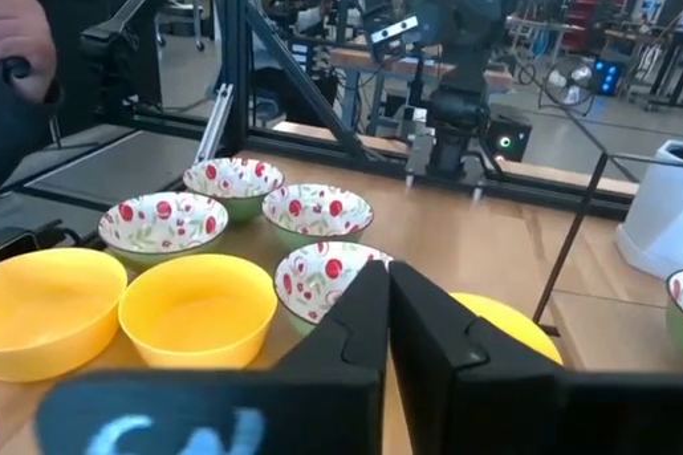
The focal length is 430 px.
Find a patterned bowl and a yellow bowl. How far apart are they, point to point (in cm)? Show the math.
Patterned bowl: pixel (234, 181), depth ≈ 60.8 cm
Yellow bowl: pixel (199, 304), depth ≈ 41.6 cm
Difference in the image plane ≈ 13.6 cm
Depth difference = 60.8 - 41.6 = 19.2 cm
Total distance = √(difference in the image plane² + depth difference²) = √(13.6² + 19.2²) = 23.5 cm
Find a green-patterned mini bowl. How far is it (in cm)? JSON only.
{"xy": [161, 227], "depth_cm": 49.7}
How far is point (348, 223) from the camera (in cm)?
54.1
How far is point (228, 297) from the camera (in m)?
0.418
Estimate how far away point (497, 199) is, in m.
0.728
